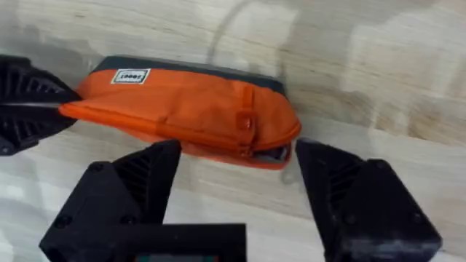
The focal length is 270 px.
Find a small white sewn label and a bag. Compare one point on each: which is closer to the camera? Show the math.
Small white sewn label: pixel (127, 76), depth ≈ 26.6 cm
Bag: pixel (220, 109), depth ≈ 23.5 cm
Compare the depths: 23.5 < 26.6
Answer: bag
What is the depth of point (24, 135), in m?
0.238
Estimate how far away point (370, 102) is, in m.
0.285
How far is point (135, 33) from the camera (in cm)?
29.7
